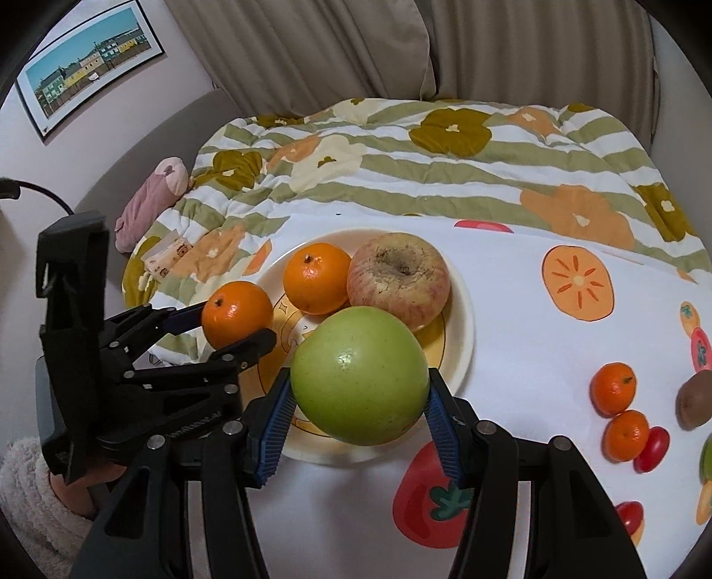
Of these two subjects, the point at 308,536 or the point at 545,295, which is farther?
the point at 545,295

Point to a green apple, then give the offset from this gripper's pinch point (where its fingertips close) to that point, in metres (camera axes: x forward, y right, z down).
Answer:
[359,375], offset (-0.040, 0.000, -0.013)

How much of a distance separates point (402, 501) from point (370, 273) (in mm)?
154

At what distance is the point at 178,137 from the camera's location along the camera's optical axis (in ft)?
2.866

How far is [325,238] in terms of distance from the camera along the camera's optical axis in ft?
0.830

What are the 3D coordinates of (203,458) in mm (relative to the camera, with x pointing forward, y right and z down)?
(58, -42, 43)

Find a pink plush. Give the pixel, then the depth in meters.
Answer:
[149,203], 0.720 meters

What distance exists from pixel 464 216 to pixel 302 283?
43.3cm

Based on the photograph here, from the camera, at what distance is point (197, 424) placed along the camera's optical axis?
9.9cm

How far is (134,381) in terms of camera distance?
0.101 metres

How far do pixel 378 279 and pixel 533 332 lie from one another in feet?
0.433

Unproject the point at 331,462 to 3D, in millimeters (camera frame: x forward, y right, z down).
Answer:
(145, -15, 95)

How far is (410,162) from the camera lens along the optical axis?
0.646 metres

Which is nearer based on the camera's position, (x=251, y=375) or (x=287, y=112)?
(x=251, y=375)

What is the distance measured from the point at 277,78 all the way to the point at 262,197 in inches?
32.74

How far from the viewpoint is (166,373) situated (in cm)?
11.4

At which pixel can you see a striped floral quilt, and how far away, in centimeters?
(401, 165), 64.5 centimeters

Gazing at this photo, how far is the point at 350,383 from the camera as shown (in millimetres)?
90

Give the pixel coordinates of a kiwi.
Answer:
(695, 399)

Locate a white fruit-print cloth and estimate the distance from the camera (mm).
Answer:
[534, 312], 189 mm

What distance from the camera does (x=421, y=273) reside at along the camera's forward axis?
165mm

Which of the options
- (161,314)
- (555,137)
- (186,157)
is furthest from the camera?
(186,157)
